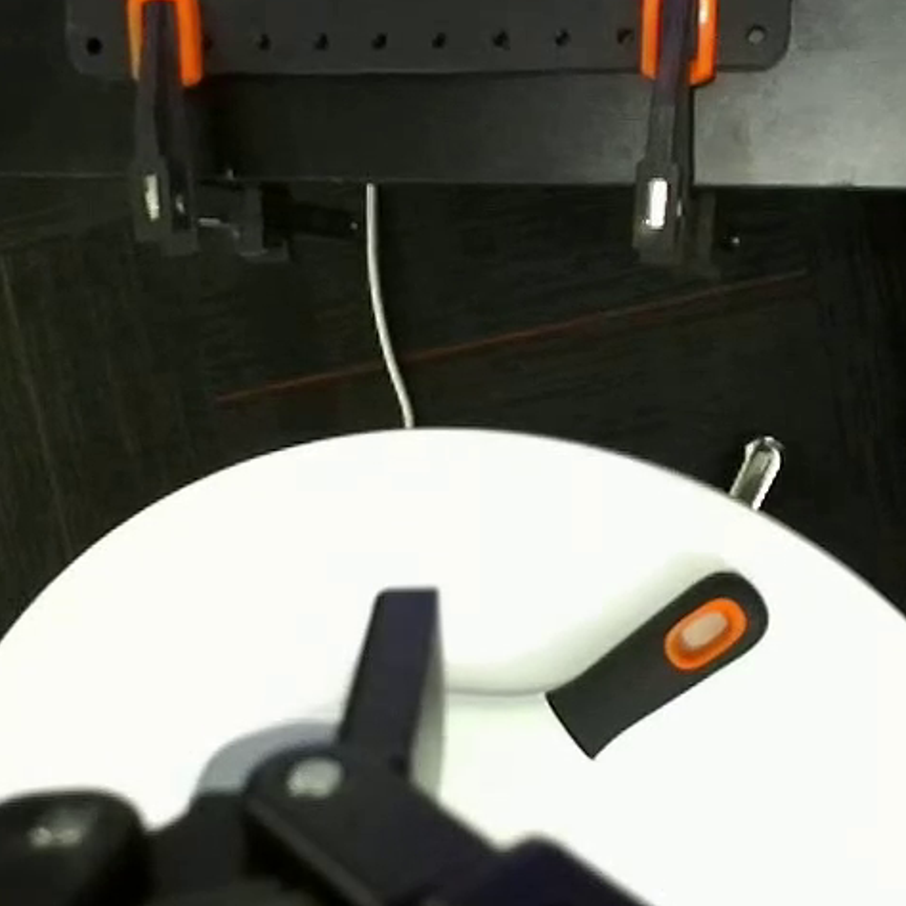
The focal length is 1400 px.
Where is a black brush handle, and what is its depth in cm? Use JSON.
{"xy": [656, 669], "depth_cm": 60.3}
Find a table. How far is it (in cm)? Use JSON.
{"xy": [140, 650], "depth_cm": 67.8}
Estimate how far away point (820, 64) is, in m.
0.587
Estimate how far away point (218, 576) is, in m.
0.664
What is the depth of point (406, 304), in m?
1.435
